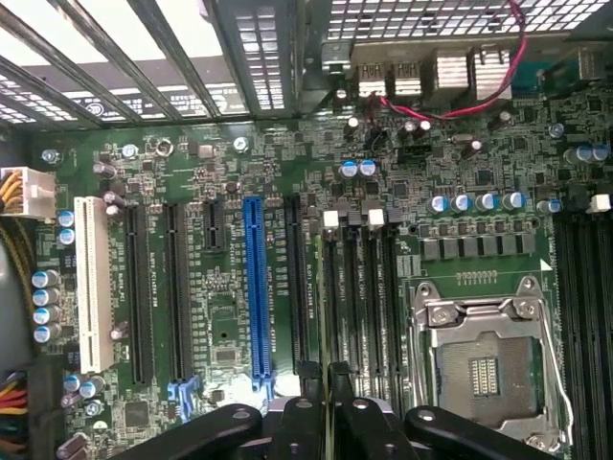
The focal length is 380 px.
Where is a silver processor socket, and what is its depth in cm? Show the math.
Position in the image: (483, 358)
Opposite edges: (413, 371), (556, 363)
Span in pixels = √((556 - 413)² + (371 - 363)²) = 143 px
Physical span ≈ 7.6 cm
Depth = focal length · physical span / span in pixels = 380 · 7.6 / 143 = 20.2 cm
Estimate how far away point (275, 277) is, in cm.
19.7
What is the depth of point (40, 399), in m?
0.17
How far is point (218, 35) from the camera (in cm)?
12.0
